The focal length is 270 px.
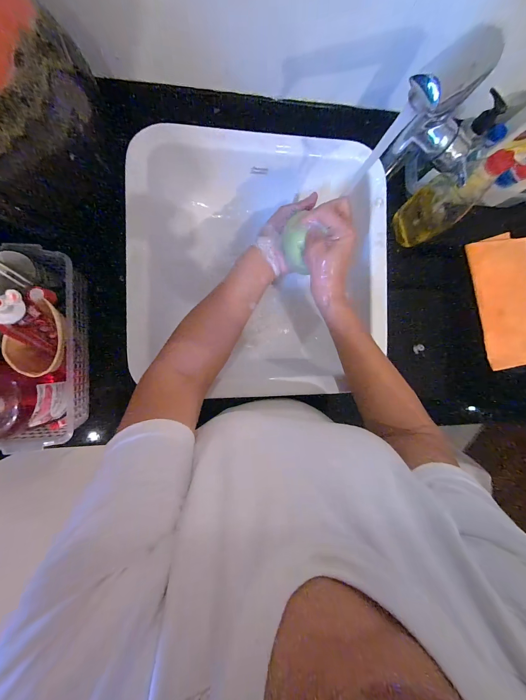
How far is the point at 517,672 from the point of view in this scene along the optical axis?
13.7 centimetres

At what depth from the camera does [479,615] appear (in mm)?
156

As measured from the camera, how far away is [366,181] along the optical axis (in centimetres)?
42.1

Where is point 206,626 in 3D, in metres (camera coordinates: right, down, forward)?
(-0.028, 0.138, 0.133)

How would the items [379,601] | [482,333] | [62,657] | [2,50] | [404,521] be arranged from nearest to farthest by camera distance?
[62,657]
[379,601]
[404,521]
[2,50]
[482,333]

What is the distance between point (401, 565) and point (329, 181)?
517mm

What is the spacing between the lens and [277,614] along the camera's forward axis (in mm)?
145

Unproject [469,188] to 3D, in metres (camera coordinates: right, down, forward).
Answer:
(0.338, -0.264, 0.437)

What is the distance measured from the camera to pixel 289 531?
0.18 meters

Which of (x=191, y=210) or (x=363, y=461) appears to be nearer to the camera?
(x=363, y=461)

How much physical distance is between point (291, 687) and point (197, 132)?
558mm

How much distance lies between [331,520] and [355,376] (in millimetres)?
205

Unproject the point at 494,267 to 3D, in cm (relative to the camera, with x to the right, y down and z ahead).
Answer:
(52.7, -19.0, 60.9)

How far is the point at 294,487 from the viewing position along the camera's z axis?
21.3 cm

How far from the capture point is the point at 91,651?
12.0 centimetres

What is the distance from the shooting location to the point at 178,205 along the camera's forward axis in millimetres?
433

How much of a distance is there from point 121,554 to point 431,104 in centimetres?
40.7

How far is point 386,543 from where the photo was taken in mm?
187

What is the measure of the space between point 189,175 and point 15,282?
0.32 metres

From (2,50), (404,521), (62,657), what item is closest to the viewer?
(62,657)

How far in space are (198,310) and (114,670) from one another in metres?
0.29

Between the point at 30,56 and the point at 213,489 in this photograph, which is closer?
the point at 213,489

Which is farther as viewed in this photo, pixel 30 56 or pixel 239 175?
pixel 239 175
